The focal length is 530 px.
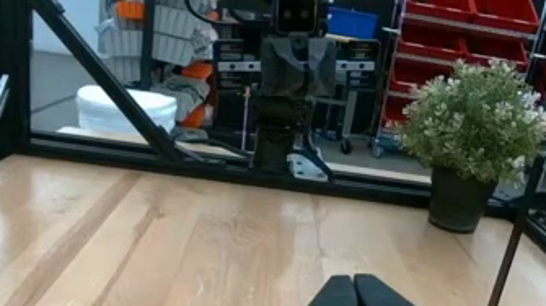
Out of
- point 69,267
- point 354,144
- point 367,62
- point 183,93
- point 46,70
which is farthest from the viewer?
point 354,144

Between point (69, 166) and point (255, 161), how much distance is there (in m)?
0.255

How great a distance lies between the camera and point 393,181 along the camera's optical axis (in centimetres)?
80.3

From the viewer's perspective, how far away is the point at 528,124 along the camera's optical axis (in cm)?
60.4

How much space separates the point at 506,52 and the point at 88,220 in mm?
4893

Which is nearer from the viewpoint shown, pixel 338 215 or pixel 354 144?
pixel 338 215

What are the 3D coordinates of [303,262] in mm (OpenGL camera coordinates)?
(33, -114, -539)

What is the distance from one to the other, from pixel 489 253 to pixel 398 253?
0.425 feet

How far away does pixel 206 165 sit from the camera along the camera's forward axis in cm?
75.8

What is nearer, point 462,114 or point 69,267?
point 69,267

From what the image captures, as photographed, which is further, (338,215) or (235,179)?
(235,179)

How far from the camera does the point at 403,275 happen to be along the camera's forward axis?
539mm

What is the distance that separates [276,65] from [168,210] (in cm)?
21.1

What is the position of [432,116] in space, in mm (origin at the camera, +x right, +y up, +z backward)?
(191, 43, -628)

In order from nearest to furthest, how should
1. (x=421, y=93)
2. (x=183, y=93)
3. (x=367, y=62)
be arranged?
(x=367, y=62), (x=421, y=93), (x=183, y=93)

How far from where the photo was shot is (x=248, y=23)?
1.969ft

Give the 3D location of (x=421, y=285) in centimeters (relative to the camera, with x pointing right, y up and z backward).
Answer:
(15.1, -13.5, -51.9)

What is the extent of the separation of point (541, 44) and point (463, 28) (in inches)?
30.22

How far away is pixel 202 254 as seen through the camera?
526 millimetres

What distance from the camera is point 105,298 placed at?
0.425 m

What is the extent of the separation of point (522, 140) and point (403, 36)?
4392mm

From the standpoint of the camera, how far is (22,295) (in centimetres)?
41.5

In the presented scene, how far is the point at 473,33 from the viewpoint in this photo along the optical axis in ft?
15.586
